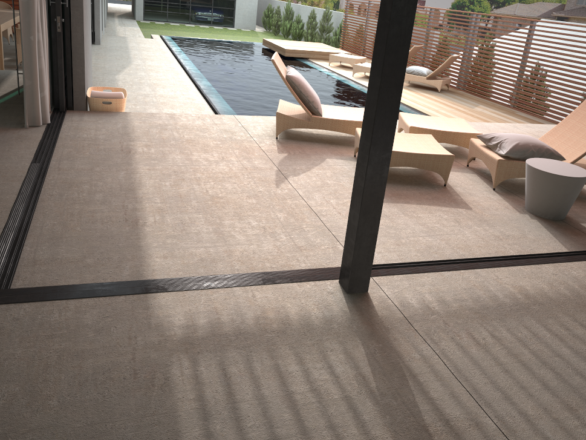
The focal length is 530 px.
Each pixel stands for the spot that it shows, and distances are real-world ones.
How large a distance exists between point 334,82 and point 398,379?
32.5 ft

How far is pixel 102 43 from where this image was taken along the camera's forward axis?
524 inches

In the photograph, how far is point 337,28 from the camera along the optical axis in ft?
66.6

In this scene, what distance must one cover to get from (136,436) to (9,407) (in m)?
0.48

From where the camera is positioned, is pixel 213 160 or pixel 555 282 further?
pixel 213 160

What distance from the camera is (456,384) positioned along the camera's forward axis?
2.32m

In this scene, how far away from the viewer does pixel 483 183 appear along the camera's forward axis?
195 inches

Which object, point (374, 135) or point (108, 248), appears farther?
point (108, 248)

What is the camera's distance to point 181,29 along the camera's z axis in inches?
1033

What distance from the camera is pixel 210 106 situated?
8.22 m

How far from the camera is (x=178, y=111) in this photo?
7.53 meters

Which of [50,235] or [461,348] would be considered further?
[50,235]

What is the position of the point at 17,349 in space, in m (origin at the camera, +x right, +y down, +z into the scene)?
(-1.12, 0.52, 2.23)

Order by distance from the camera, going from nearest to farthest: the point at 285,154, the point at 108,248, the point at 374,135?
the point at 374,135 < the point at 108,248 < the point at 285,154

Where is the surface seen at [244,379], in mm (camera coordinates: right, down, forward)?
(-194, 638, 2208)

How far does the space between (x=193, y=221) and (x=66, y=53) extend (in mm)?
3220

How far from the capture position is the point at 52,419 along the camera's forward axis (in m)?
1.92

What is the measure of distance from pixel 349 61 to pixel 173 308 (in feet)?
39.6

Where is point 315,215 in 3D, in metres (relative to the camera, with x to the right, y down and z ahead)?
(0.16, -0.03, 3.85)

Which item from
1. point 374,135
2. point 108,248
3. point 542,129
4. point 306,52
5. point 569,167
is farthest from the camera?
point 306,52

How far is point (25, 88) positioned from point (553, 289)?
4622mm

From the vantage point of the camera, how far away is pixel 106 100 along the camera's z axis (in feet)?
19.3

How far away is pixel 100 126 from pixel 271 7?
86.5 ft
